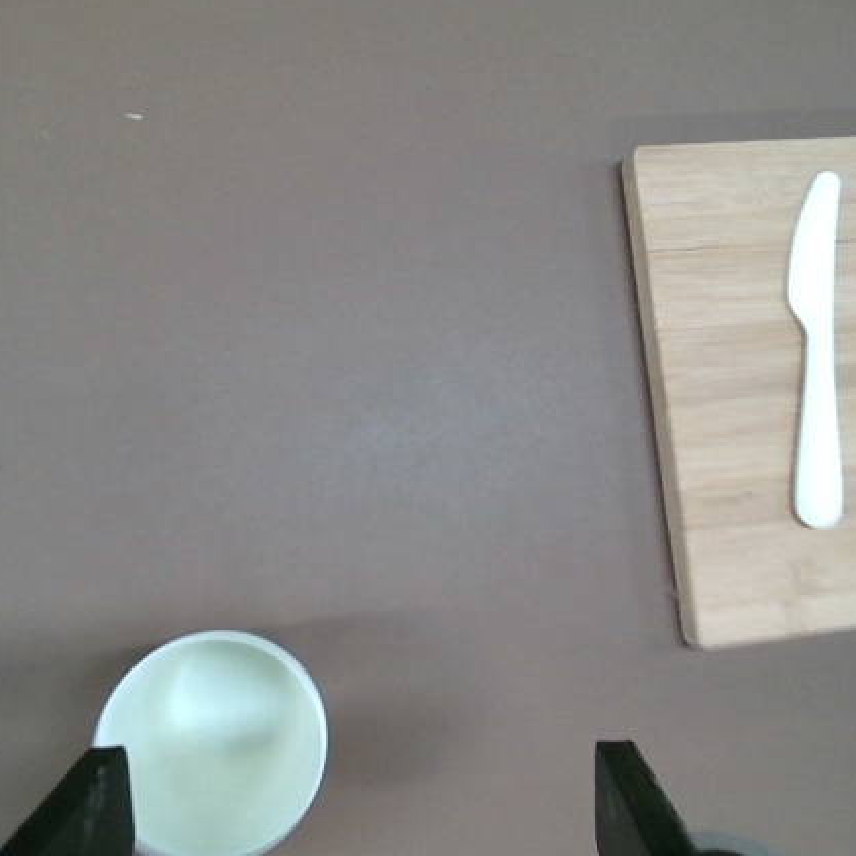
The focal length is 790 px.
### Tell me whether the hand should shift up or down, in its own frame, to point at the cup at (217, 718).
Down

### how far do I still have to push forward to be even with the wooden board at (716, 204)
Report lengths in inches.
9.1 in

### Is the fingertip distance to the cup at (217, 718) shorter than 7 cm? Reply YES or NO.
NO

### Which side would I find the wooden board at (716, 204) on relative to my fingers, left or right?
Right

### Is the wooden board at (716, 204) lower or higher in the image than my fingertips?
Higher

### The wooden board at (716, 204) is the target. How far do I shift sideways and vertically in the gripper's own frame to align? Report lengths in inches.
Right by 6.2 in / up by 6.3 in

